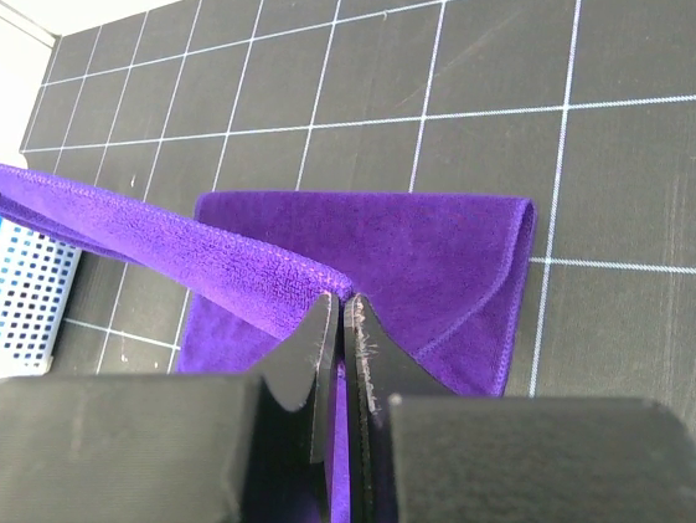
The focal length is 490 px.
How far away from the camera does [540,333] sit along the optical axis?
0.990 feet

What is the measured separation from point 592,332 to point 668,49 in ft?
0.614

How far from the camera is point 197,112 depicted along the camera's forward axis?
1.719 feet

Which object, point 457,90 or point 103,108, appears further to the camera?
point 103,108

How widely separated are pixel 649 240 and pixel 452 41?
0.214m

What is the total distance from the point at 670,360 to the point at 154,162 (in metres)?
0.509

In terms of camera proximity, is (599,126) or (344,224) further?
(344,224)

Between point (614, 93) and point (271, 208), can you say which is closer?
point (614, 93)

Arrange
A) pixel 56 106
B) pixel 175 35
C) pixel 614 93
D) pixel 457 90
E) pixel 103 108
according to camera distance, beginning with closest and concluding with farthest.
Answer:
1. pixel 614 93
2. pixel 457 90
3. pixel 175 35
4. pixel 103 108
5. pixel 56 106

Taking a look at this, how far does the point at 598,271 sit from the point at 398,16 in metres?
0.274

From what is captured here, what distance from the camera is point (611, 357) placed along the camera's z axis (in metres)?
0.280

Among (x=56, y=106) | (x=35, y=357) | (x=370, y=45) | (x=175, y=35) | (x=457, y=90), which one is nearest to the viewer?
(x=457, y=90)

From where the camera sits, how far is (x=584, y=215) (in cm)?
30.5

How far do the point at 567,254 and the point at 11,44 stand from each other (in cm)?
85.8

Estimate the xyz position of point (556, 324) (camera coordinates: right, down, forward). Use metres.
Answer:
(0.128, 0.039, 0.298)

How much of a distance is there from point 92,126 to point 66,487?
70.0 centimetres

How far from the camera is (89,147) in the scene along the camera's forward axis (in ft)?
2.027

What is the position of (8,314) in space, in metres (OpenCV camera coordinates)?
(-0.337, 0.053, 0.480)

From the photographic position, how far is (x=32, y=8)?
0.722 meters

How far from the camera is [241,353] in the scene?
0.409 metres

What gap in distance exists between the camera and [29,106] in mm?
735

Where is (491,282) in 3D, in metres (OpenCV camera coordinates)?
(0.093, 0.013, 0.312)

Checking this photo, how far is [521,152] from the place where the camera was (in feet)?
1.098
